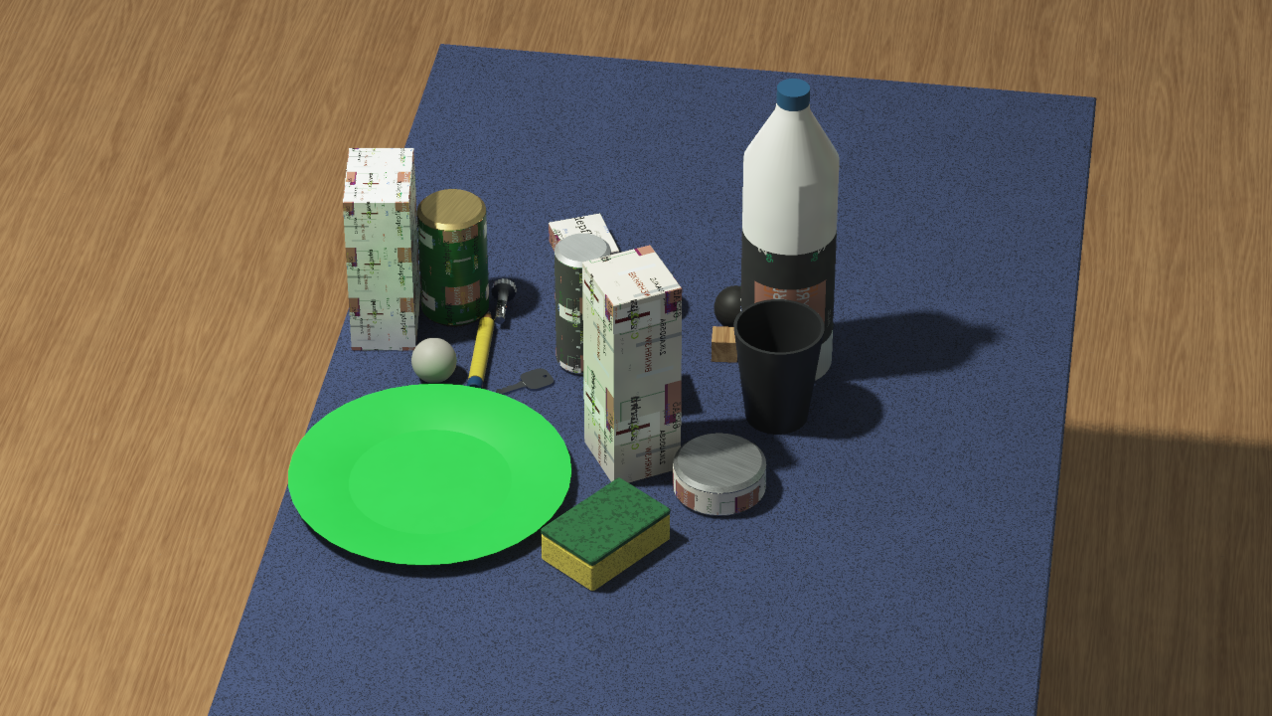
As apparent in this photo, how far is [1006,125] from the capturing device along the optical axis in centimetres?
394.7

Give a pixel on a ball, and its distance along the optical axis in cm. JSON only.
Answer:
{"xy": [433, 360], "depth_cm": 358.0}

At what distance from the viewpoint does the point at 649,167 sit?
12.759 feet

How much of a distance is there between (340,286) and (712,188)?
1053 millimetres

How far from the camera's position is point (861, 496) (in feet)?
11.405

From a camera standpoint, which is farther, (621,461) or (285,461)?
(285,461)

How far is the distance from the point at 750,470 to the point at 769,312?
172mm

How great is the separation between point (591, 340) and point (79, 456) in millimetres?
1272

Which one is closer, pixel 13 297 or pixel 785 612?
pixel 785 612

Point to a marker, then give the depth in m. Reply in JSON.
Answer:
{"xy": [481, 351], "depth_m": 3.624}

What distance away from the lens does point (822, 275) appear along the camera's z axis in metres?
3.539

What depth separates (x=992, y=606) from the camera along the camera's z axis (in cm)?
335.8

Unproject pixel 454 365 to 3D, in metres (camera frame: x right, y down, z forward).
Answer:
(-0.172, 0.007, 3.595)

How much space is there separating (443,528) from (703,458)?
9.64 inches

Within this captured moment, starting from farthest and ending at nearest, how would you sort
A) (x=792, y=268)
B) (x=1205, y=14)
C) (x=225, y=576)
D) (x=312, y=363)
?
(x=1205, y=14) → (x=312, y=363) → (x=225, y=576) → (x=792, y=268)

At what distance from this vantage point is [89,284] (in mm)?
4811

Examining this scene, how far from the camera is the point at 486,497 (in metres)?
3.470

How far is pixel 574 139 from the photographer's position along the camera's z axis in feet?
12.889

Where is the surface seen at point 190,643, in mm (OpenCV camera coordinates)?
(-502, 322, 4280)
